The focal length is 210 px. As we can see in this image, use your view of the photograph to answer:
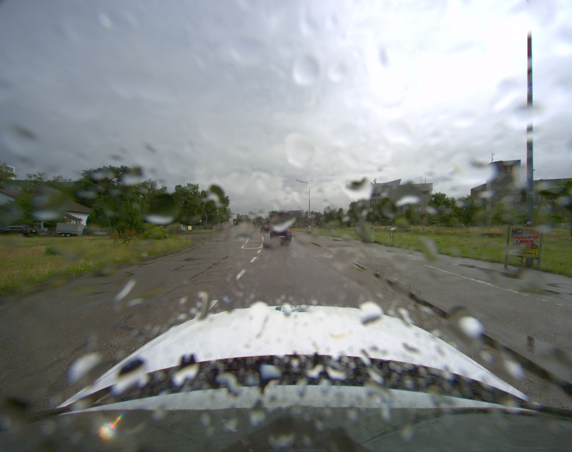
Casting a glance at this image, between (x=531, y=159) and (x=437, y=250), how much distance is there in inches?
195

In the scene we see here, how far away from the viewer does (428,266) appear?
6.66m

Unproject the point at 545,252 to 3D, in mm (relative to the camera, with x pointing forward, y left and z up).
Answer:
(9261, -11063, -1175)

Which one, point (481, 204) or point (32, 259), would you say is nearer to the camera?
point (32, 259)

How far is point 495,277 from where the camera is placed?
5.26 m

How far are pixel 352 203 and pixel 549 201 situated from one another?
34623 mm

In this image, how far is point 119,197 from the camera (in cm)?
6541

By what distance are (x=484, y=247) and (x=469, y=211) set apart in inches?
1350

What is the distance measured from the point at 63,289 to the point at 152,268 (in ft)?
8.32

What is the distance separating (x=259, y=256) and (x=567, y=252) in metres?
13.6

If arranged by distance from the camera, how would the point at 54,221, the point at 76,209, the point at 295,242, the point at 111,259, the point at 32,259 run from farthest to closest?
the point at 76,209 → the point at 54,221 → the point at 295,242 → the point at 111,259 → the point at 32,259

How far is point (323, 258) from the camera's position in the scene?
948cm

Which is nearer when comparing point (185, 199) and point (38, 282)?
point (38, 282)

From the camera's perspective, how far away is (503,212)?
51.9 m

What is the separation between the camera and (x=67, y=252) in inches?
409

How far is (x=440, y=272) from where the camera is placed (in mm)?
5915

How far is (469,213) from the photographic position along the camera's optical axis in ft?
126

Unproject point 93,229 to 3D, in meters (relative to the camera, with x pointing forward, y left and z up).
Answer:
(36.02, 33.01, -0.75)

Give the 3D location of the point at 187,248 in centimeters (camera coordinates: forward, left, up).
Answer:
(1527, 730, -169)

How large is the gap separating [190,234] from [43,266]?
3377 centimetres

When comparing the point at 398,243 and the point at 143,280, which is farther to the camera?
the point at 398,243

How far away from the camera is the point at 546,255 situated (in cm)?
840

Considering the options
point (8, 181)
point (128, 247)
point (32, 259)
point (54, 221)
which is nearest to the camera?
point (32, 259)
